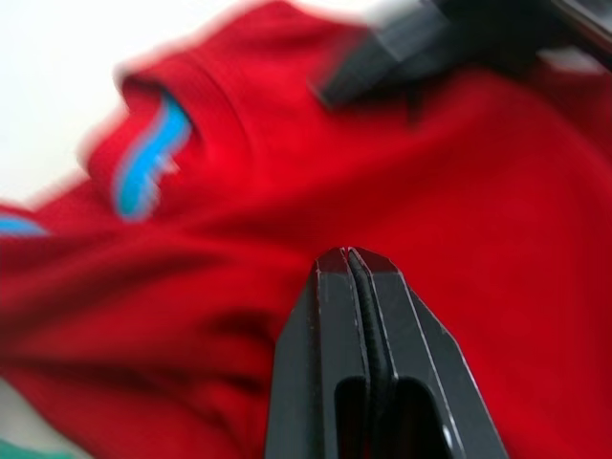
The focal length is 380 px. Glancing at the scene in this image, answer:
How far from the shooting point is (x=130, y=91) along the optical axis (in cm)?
14.8

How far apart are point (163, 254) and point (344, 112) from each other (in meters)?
0.080

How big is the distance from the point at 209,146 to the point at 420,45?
0.259 feet

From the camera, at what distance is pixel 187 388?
0.278 feet

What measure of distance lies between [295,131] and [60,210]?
78mm

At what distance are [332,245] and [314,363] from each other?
4.8cm

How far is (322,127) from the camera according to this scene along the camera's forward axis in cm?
13.1

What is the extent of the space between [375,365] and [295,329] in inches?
0.59

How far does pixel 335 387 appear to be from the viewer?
5.5 centimetres

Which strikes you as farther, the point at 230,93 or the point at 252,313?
the point at 230,93

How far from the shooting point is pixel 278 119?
135 mm

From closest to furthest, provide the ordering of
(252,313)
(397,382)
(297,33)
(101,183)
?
(397,382) → (252,313) → (101,183) → (297,33)

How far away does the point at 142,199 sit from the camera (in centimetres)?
11.1

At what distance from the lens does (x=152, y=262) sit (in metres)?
0.091

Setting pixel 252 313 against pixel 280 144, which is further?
pixel 280 144

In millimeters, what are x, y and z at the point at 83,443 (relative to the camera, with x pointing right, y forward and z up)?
(-52, 87, -50)

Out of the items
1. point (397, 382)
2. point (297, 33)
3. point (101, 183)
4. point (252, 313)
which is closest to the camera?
point (397, 382)

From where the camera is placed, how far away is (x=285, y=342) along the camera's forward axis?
6.4 cm

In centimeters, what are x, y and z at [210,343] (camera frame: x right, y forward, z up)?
(-2.1, 8.4, -2.6)

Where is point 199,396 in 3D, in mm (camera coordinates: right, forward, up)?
(-24, 84, -37)

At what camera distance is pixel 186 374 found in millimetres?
84
